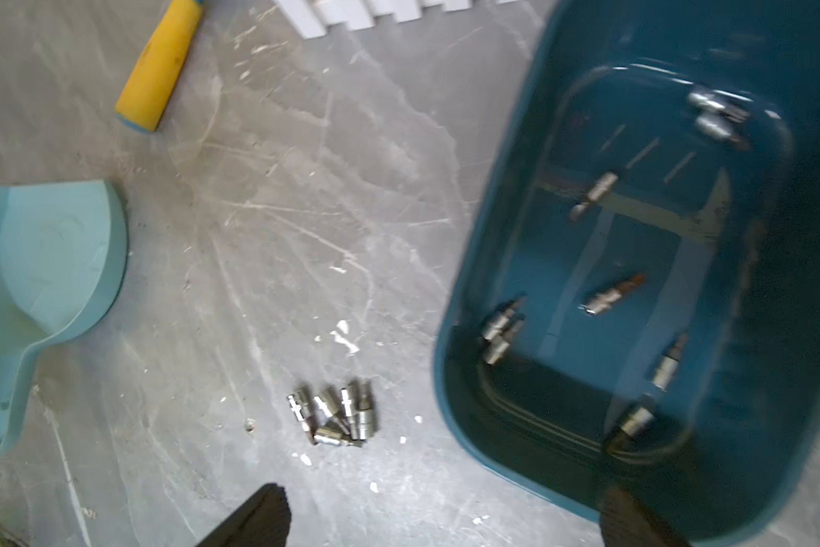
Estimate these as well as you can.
Prompt: Would shifting the gripper slightly rightward, as seen by the camera, bring it nearer to the pale blue plastic scoop at (43,267)?
(A) yes (B) no
Response: (B) no

Prompt: As seen from the camera, a string stretched from the pale blue plastic scoop at (43,267) to the gripper would run in which direction, right or left?
(A) right (B) left
Response: (A) right

